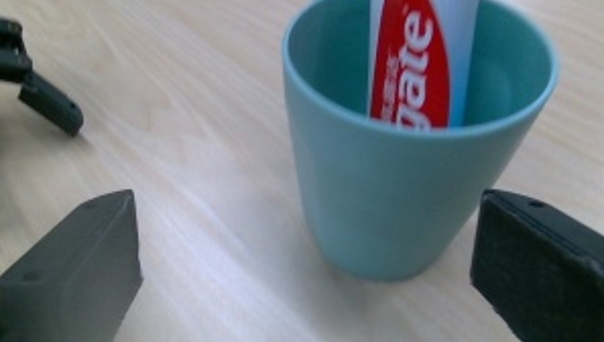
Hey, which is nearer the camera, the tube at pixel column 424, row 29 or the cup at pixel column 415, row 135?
cup
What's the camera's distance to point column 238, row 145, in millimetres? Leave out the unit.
259
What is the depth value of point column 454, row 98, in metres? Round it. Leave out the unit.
0.15
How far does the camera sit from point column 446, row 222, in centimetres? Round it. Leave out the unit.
16
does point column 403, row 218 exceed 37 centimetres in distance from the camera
Nope.
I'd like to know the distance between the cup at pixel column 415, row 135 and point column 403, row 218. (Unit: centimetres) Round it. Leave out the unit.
4
